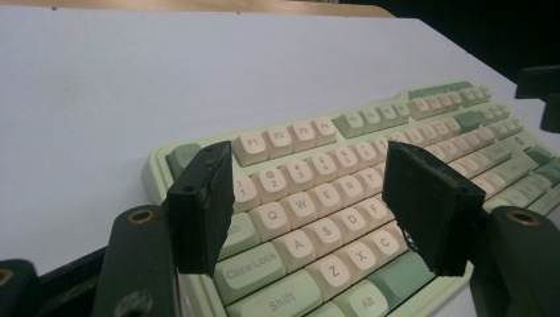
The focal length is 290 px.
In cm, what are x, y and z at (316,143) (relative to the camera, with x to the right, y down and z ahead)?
(2.5, -1.0, 19.5)

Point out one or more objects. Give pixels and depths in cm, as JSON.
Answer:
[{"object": "letter keys", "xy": [326, 231], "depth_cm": 15.1}]

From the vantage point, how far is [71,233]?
14.8 cm

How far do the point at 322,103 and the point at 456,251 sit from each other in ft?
0.740

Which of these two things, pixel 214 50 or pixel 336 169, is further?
pixel 214 50

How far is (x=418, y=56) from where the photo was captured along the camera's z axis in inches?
17.15

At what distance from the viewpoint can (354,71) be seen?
34.8 centimetres

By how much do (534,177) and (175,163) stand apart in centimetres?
28.3

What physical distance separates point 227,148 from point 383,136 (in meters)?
0.145

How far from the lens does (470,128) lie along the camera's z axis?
263 millimetres

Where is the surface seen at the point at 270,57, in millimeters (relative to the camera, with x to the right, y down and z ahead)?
(-11, -113, 319)

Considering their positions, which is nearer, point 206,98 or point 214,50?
point 206,98

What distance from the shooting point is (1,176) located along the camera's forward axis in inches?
6.23

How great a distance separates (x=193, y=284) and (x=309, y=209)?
0.225 feet

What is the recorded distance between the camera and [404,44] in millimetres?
454

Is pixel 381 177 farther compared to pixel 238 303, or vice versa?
pixel 381 177

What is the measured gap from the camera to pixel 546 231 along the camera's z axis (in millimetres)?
60

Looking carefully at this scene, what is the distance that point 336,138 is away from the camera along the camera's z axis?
0.668ft
